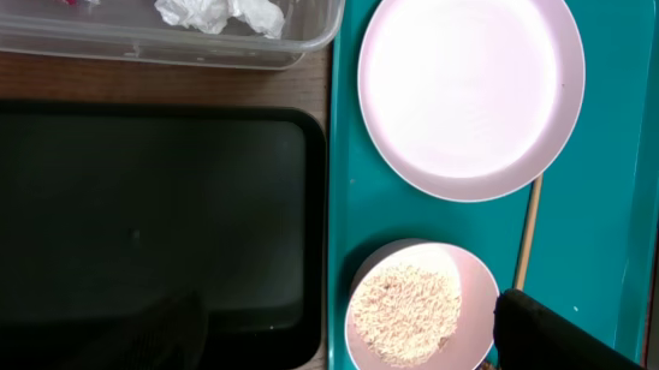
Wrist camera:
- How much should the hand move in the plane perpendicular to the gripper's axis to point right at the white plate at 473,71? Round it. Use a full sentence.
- Along its own axes, the gripper should go toward the white plate at 473,71 by 10cm right and 0cm up.
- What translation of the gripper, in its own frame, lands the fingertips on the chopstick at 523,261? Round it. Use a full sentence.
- Measured from the fingertips in the tool frame, the chopstick at 523,261 lies 15cm right, 15cm down and 20cm forward.
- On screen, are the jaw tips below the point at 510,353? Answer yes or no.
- No.
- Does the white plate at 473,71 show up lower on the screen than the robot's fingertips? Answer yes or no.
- No.
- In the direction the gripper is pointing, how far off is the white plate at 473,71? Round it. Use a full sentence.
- Projected onto the approach axis, the distance from the fingertips to the white plate at 473,71 comes to 24cm.
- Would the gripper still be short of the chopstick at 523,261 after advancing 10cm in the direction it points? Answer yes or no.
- yes
